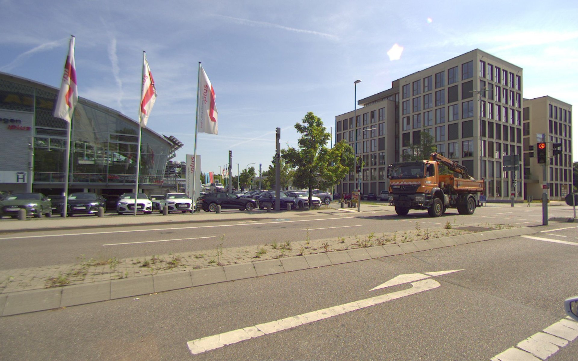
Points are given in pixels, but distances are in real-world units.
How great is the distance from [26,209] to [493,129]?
68164 mm

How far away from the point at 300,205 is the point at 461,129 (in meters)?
47.0

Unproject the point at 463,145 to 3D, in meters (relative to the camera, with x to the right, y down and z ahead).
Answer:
(35.29, -7.33, 60.88)

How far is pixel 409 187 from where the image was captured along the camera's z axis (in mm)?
17056

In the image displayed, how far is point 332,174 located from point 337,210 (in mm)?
4689

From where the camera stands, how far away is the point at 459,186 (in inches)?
714

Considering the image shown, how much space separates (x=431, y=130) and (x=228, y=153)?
1826 inches

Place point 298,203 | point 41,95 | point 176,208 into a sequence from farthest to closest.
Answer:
point 41,95
point 298,203
point 176,208

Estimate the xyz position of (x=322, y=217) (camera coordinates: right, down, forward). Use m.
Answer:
(1.59, 1.69, 15.19)

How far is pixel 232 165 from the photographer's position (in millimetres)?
31456

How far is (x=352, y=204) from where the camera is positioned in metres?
24.7

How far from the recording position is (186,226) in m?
11.4

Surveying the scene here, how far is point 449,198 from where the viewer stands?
17.4m

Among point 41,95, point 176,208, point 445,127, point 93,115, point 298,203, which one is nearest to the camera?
point 176,208

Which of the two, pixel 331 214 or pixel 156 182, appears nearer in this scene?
pixel 331 214

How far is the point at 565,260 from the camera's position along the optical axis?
19.2 ft

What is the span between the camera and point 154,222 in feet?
43.4

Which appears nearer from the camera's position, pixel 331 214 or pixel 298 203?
pixel 331 214

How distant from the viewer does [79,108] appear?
32.5 m

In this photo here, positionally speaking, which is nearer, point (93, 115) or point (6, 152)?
point (6, 152)

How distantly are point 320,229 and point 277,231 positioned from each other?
1482 millimetres

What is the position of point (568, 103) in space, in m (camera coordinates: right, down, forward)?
(70.14, -19.14, 75.03)

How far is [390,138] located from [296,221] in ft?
213
